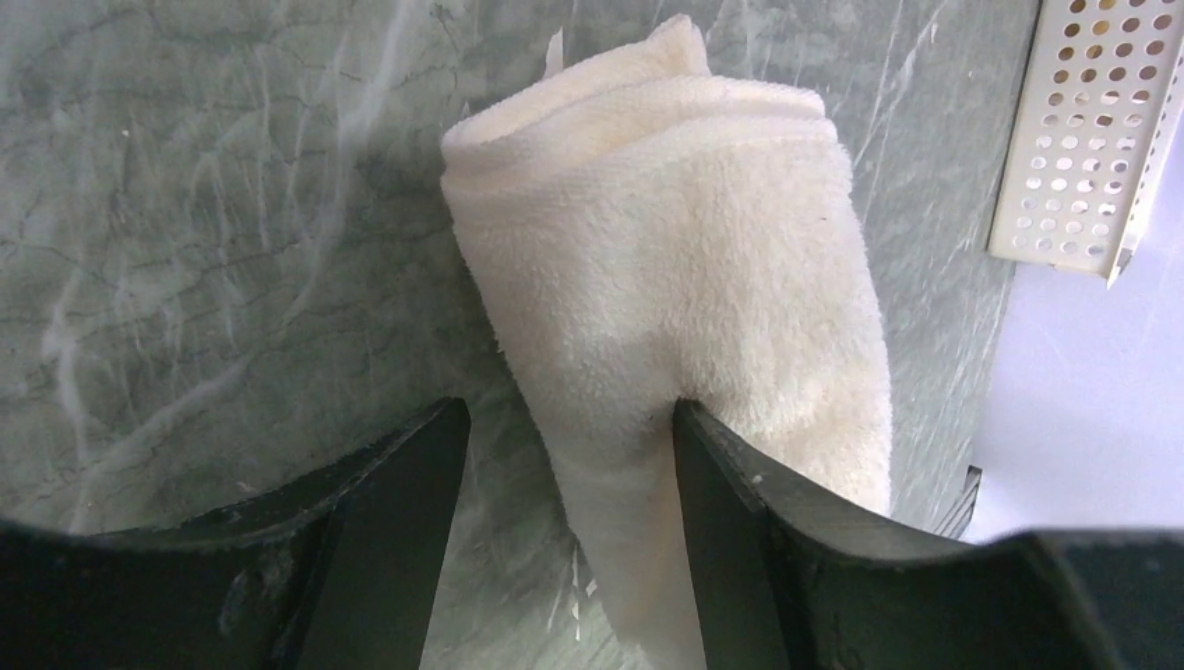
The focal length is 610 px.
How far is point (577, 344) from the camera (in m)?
0.126
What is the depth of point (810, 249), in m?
0.136
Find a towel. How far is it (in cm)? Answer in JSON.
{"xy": [647, 182], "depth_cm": 11.9}
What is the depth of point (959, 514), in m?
0.703
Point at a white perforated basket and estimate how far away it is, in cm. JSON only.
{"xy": [1099, 101], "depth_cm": 41.5}
